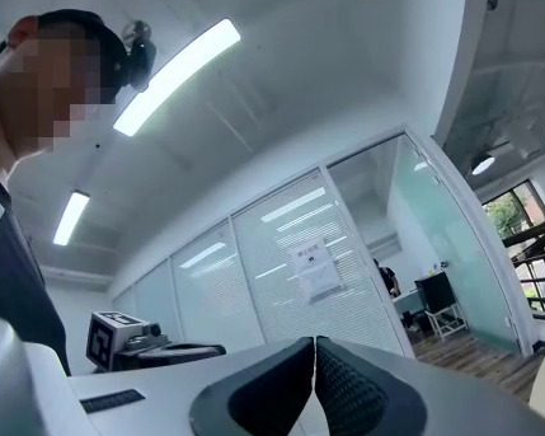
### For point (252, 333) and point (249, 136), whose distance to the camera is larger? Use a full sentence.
Between point (252, 333) and point (249, 136), the greater distance from the camera belongs to point (249, 136).

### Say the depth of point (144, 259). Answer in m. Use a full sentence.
The depth of point (144, 259) is 2.80 m.

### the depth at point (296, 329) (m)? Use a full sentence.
The camera is separated from point (296, 329) by 1.43 m.

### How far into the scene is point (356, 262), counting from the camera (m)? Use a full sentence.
In camera coordinates, point (356, 262) has a depth of 1.41 m.

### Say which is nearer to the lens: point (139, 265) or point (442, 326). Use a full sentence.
In this photo, of point (139, 265) and point (442, 326), the one closer to the camera is point (442, 326).

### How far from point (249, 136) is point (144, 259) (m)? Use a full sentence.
The Euclidean distance from point (144, 259) to point (249, 136) measures 2.38 m.

